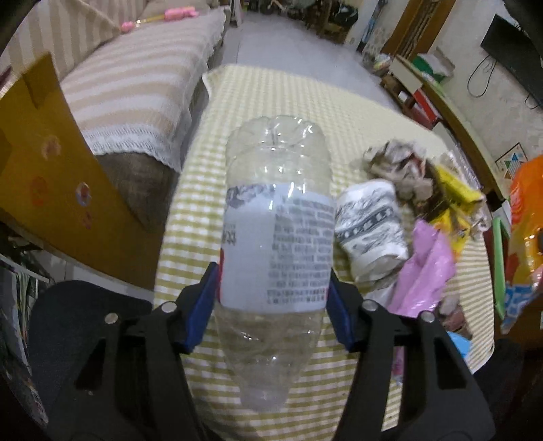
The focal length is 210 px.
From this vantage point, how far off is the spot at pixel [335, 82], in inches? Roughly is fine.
53 inches
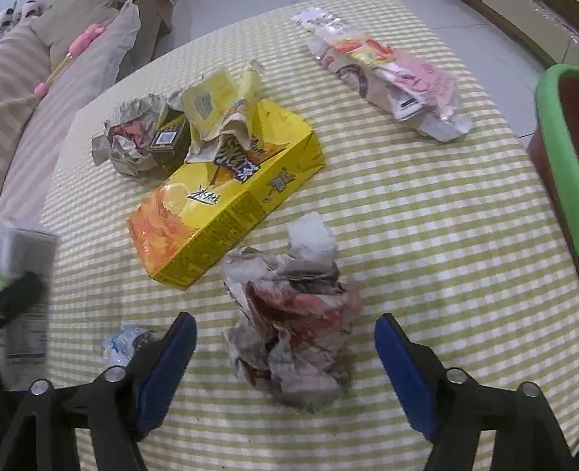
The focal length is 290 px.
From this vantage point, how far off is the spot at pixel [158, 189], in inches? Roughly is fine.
7 inches
